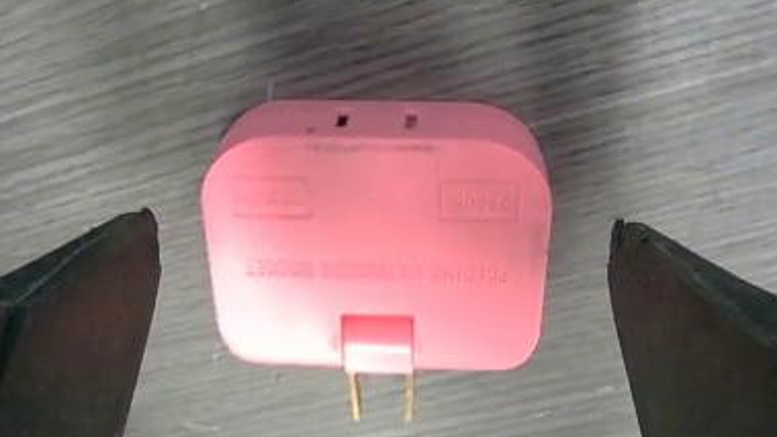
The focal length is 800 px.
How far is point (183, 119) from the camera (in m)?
0.160
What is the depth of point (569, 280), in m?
0.173
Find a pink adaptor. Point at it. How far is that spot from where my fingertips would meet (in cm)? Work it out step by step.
Where the fingertips would meet: at (380, 237), depth ≈ 14.9 cm
Pink adaptor: at (381, 227), depth ≈ 14.9 cm
Forward = object depth - fingertip depth = 14.9 - 14.9 = 0.0 cm
Right of the fingertips ≈ 0.0 cm
Down from the fingertips ≈ -0.2 cm
Straight-line distance = sqrt(forward^2 + right^2 + down^2) = sqrt(0.0^2 + 0.0^2 + (-0.2)^2) = 0.2 cm
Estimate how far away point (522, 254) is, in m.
0.150
